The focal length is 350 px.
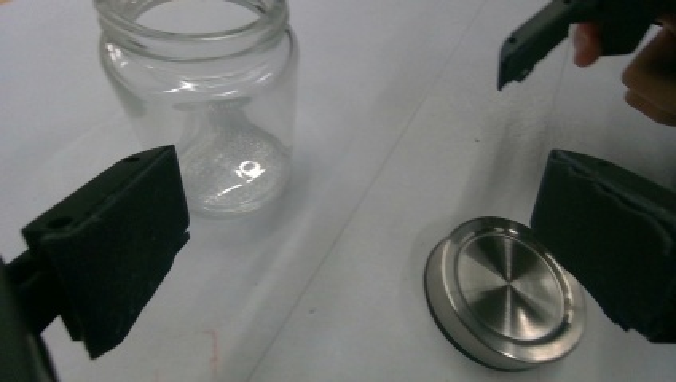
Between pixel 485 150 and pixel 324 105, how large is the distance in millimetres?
116

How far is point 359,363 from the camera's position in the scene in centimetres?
15.3

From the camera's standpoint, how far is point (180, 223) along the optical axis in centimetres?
8.2

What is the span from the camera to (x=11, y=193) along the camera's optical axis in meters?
0.174

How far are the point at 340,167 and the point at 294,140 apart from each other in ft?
0.114

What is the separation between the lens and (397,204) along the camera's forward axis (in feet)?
0.670

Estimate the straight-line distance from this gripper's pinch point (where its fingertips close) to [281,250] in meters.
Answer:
0.086

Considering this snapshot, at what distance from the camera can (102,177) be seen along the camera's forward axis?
70mm

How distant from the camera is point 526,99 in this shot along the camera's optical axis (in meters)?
0.280

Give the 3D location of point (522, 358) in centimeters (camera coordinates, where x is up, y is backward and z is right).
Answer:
(-7.1, -14.6, 7.8)

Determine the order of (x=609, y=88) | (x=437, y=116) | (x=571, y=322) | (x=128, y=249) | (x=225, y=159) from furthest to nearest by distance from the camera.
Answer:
1. (x=609, y=88)
2. (x=437, y=116)
3. (x=225, y=159)
4. (x=571, y=322)
5. (x=128, y=249)

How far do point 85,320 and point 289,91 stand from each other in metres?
0.207

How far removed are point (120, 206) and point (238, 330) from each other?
107 millimetres

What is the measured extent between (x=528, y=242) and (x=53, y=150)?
0.862ft

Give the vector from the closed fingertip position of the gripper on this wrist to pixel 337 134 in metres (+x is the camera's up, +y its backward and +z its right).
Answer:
(0.033, -0.120, -0.005)

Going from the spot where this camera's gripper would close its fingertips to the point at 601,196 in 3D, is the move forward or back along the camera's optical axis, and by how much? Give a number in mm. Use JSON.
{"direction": "back", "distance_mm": 46}

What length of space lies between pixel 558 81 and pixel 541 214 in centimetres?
29.1

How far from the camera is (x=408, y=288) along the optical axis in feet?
0.577

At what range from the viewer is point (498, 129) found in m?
0.254

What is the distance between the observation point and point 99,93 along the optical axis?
21.9 cm

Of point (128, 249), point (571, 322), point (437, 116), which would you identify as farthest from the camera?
point (437, 116)

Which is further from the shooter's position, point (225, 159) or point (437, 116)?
point (437, 116)

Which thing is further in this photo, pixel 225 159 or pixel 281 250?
pixel 225 159

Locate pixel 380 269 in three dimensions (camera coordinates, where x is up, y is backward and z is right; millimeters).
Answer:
(-41, -180, 22)

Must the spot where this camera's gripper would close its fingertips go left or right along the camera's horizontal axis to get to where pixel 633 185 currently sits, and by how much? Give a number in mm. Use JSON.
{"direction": "right", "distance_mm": 48}

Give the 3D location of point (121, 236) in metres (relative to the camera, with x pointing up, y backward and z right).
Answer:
(-0.008, -0.064, -0.041)
